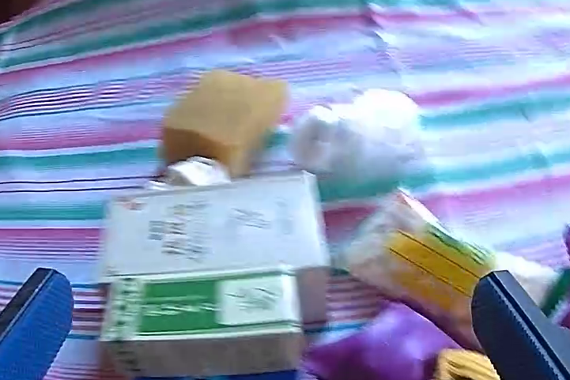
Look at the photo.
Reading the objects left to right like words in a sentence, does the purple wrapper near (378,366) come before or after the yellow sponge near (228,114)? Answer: After.
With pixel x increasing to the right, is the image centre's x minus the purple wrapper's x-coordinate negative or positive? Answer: Negative.
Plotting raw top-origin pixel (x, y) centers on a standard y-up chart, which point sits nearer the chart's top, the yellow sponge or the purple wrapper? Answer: The purple wrapper.
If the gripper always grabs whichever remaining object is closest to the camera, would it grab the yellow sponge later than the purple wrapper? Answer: Yes.
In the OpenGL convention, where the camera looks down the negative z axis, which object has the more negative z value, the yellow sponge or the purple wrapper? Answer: The yellow sponge.
